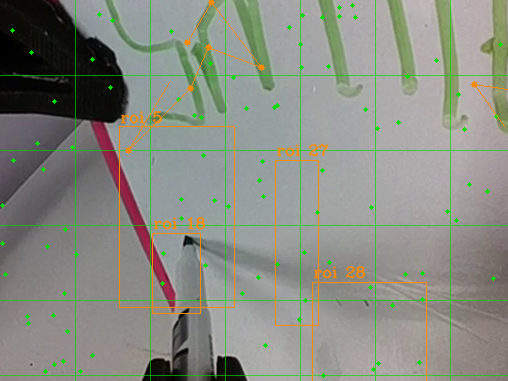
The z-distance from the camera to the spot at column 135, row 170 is 14.6 centimeters.
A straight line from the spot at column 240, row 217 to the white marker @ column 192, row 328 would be 3.8 centimeters long.
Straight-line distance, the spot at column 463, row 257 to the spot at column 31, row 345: 39.1 centimeters.
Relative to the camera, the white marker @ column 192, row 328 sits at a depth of 10.7 centimeters.
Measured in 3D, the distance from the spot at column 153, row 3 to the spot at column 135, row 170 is 6.1 centimeters.
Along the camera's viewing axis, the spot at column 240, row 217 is 13.2 centimeters out.
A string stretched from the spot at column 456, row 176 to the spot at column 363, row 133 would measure 2.2 centimeters.
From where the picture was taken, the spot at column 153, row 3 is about 10.2 centimeters away.
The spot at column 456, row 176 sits 8.9 centimeters from the camera.
